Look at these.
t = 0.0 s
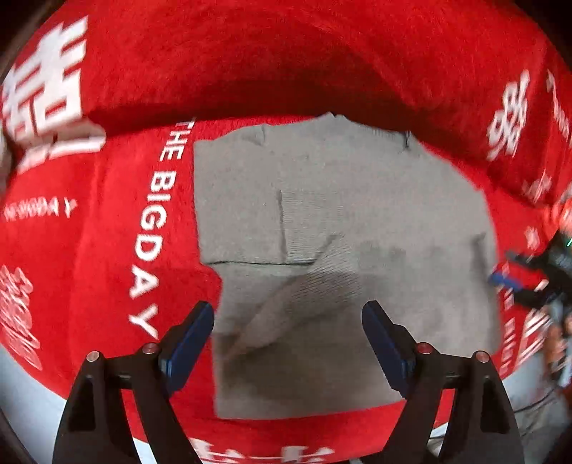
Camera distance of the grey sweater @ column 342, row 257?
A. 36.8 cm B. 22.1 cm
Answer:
B
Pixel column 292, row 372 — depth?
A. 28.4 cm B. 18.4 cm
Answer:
B
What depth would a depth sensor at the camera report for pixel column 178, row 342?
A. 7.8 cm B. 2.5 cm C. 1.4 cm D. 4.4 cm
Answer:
A
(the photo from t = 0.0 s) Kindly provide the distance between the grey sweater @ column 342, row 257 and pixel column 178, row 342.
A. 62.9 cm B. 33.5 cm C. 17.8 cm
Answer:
C
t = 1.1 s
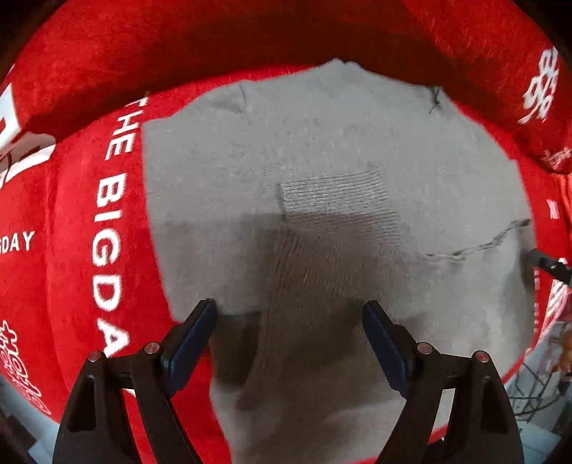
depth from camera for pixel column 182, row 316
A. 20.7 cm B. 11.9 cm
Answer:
B
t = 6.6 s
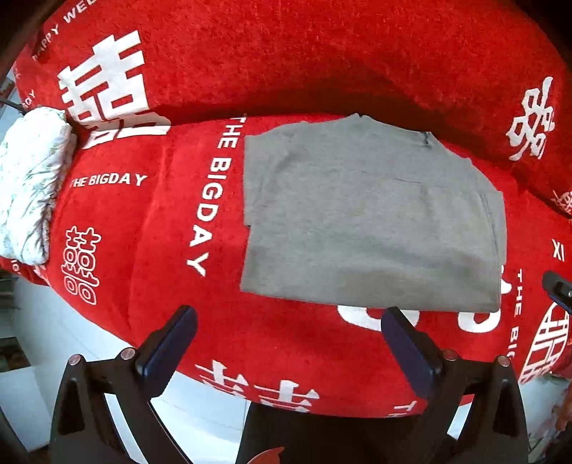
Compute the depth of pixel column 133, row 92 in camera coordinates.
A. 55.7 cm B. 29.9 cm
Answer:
B
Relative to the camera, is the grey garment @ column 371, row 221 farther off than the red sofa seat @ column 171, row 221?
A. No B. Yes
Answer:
A
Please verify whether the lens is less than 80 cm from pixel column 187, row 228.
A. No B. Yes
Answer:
B
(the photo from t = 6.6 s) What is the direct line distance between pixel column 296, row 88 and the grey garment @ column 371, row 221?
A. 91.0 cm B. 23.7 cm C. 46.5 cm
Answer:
B
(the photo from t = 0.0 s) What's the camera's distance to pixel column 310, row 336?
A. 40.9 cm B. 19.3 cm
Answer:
B
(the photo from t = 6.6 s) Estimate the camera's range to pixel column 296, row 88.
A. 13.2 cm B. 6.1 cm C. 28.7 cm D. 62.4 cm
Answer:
C
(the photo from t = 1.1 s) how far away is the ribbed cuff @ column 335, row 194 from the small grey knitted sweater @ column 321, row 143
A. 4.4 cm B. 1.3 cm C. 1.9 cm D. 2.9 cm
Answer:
A
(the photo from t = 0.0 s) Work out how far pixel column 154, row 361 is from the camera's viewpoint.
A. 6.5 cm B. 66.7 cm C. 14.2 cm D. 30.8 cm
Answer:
A
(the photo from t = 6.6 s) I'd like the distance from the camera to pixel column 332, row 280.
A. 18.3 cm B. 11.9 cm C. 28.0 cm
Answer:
C
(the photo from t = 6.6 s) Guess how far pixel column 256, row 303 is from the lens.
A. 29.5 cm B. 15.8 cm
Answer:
A
